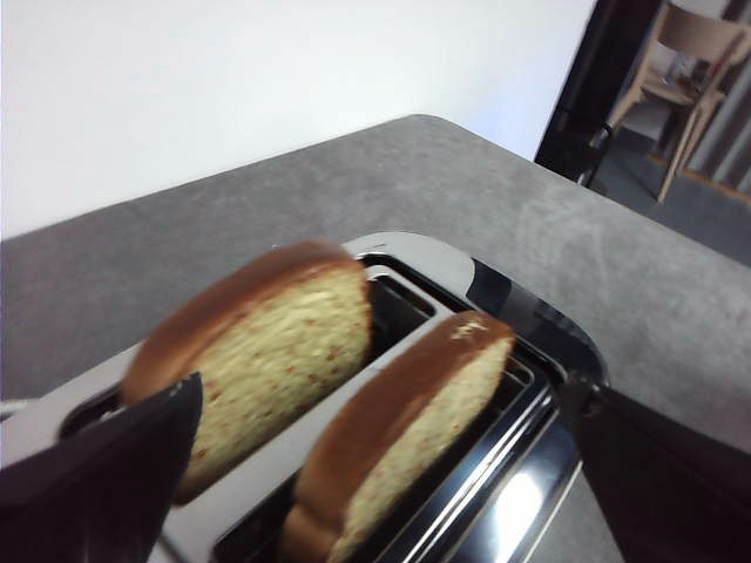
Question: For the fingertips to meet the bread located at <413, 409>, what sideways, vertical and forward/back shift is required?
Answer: Right by 0.9 cm, down by 1.9 cm and forward by 1.9 cm

